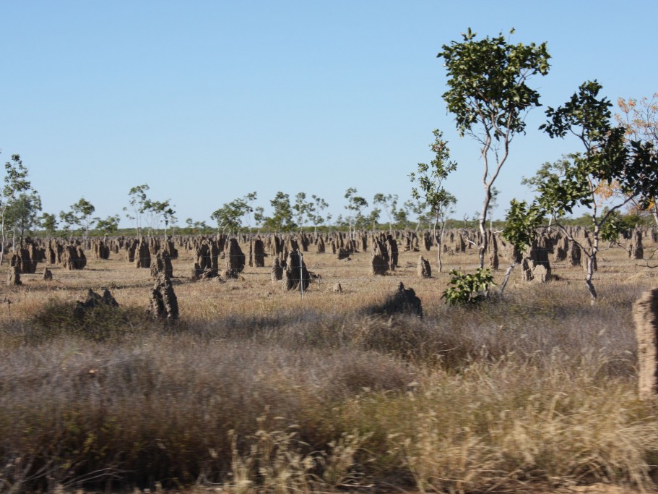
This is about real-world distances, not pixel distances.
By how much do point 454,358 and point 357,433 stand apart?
326 centimetres

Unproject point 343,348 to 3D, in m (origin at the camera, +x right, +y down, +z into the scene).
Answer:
(0.16, 1.12, 7.51)

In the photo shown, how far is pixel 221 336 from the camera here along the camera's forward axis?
8.79 meters

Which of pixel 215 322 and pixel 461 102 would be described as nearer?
pixel 215 322

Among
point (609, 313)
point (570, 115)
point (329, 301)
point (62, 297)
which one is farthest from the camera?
point (62, 297)

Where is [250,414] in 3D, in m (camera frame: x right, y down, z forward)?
(-0.58, 1.24, 5.07)

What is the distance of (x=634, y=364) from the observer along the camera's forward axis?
6.74 m

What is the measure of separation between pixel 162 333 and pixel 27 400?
4.06 m

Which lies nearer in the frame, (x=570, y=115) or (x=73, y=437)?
(x=73, y=437)

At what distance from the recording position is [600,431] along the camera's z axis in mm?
4908

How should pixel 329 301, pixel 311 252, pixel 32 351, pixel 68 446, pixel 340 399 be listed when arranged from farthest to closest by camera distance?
pixel 311 252 → pixel 329 301 → pixel 32 351 → pixel 340 399 → pixel 68 446

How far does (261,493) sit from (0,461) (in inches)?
69.0

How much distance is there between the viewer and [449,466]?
15.1 ft

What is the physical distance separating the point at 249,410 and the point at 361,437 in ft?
2.81

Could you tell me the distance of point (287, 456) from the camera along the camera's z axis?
4.53 m

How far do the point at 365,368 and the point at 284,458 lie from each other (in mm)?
1850

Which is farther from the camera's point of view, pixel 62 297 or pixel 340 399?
pixel 62 297

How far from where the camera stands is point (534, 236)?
12.2 meters

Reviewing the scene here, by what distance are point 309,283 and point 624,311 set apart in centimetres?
1366

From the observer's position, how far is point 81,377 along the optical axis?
5.55m

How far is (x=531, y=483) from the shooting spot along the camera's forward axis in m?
4.67

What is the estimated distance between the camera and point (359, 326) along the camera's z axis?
8.91 m

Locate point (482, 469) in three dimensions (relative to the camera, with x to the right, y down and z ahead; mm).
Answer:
(1040, 1505, 4594)
